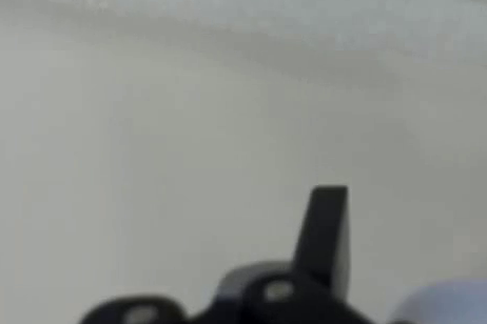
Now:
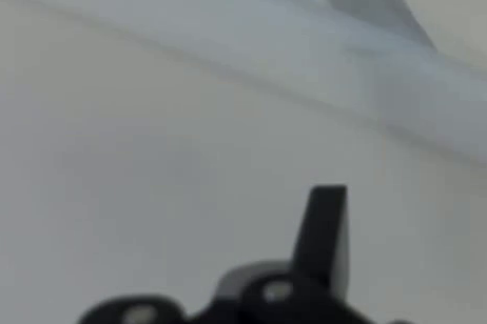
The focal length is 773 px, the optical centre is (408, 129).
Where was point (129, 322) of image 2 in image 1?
on the gripper
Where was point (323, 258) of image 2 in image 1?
on the gripper
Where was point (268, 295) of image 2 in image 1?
on the gripper
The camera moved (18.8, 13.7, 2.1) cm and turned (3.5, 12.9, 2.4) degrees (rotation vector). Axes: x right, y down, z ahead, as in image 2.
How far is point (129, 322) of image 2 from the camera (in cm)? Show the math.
In image 1: it moves with the camera, so can't triangulate
Depth by eye ≈ 10.4 cm
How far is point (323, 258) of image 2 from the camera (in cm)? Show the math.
In image 1: it moves with the camera, so can't triangulate
Depth by eye ≈ 12.7 cm
